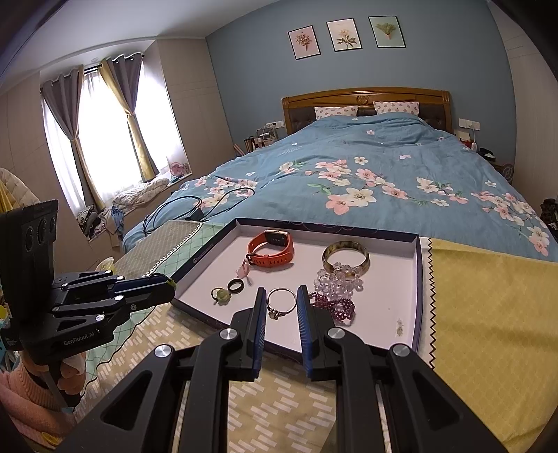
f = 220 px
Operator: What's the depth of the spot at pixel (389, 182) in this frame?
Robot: 65.5 cm
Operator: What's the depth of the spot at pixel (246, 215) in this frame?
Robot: 58.5 cm
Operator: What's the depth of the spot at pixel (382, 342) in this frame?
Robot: 16.9 cm
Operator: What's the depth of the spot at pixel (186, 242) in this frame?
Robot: 40.9 cm
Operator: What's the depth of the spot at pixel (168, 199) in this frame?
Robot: 104.8 cm
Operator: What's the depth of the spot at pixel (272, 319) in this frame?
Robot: 22.2 cm
